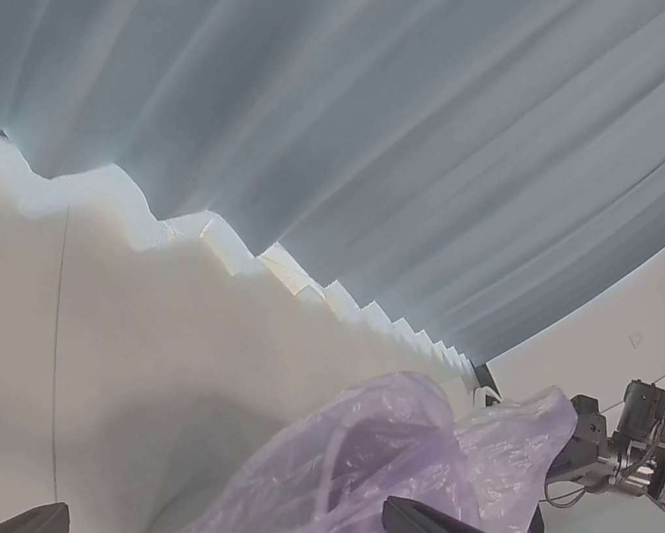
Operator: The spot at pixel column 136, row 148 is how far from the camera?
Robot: ~44.3 cm.
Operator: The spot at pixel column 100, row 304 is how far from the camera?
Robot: ~35.0 cm.
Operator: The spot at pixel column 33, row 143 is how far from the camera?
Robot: ~30.0 cm.
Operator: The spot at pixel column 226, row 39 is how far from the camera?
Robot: ~39.2 cm.
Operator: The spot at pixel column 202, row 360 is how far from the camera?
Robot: ~43.5 cm.
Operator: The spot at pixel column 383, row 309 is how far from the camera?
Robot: ~107.5 cm.
